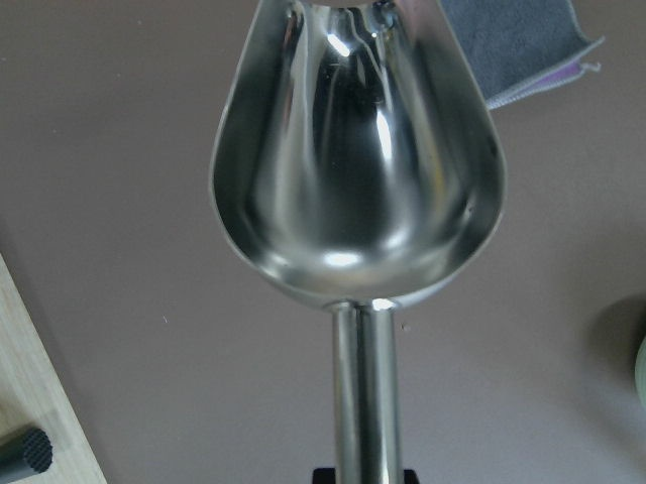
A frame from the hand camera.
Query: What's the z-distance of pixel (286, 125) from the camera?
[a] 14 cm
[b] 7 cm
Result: a
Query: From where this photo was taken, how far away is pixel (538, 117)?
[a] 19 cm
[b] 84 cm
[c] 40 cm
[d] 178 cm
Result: c
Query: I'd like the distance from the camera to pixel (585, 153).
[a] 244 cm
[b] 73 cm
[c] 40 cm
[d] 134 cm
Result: c
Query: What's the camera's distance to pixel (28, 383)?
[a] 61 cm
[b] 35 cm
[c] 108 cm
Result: b
